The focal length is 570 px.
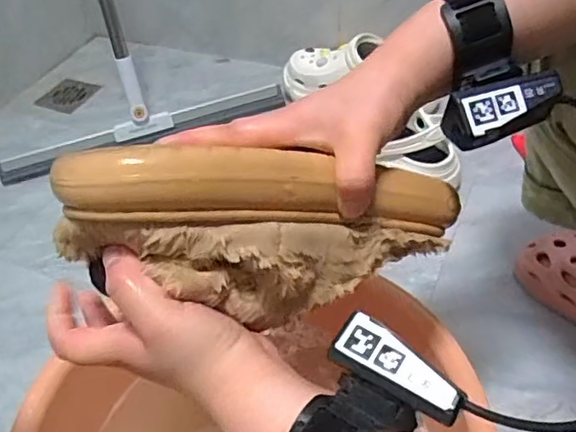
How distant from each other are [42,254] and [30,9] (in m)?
0.569

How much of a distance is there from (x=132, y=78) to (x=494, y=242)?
2.029ft

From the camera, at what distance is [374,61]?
35.6 centimetres

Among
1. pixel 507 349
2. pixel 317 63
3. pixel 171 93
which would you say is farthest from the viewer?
pixel 171 93

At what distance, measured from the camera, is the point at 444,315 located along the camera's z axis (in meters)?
0.684

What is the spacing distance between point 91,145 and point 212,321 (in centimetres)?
74.6

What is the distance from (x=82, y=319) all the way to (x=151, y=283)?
0.127 meters

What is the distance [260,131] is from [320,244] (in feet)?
0.269

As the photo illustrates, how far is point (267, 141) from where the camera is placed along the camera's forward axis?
35.5 cm

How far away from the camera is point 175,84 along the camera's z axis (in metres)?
1.136

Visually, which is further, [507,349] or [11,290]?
[11,290]

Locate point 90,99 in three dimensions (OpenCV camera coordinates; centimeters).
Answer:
(-39.1, -23.0, 112.8)

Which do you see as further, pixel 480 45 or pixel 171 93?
pixel 171 93

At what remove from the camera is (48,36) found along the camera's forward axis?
118.6 centimetres

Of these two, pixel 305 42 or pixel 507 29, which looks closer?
pixel 507 29

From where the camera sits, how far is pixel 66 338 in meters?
0.331

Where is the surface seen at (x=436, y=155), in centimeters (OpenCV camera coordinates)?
(20.7, -8.4, 79.7)

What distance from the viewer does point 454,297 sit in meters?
0.699

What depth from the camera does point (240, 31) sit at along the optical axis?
3.672ft

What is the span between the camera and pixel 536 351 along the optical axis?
2.144 ft

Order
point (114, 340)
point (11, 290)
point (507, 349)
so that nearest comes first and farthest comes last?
point (114, 340)
point (507, 349)
point (11, 290)

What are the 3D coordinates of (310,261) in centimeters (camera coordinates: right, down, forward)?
(1.3, 2.6, 33.3)

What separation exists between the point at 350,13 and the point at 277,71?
195 millimetres
